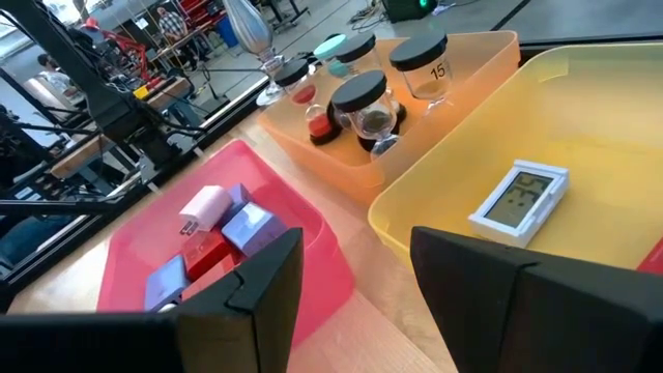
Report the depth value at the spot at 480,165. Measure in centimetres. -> 23.3
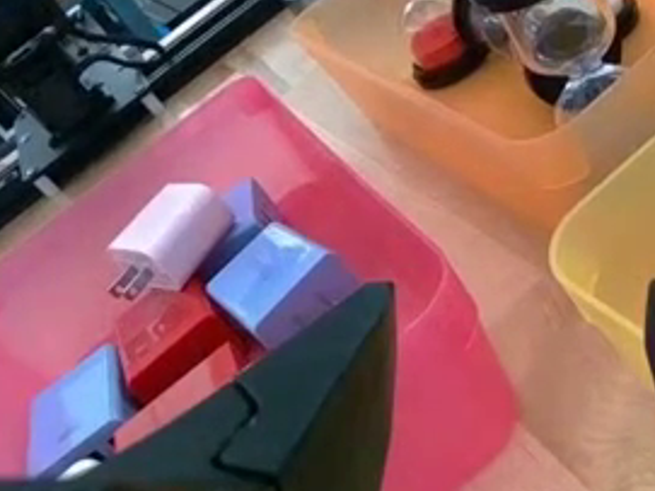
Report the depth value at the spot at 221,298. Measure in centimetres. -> 35.2
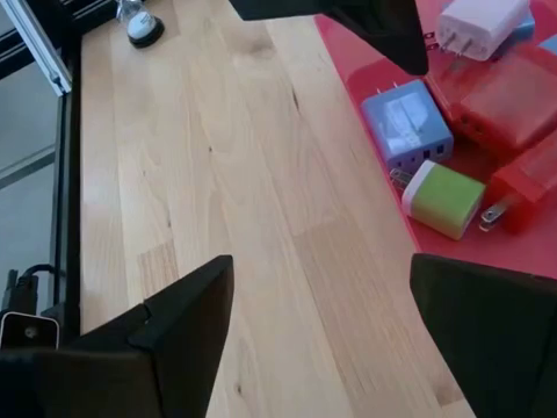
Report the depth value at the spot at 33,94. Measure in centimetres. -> 49.1
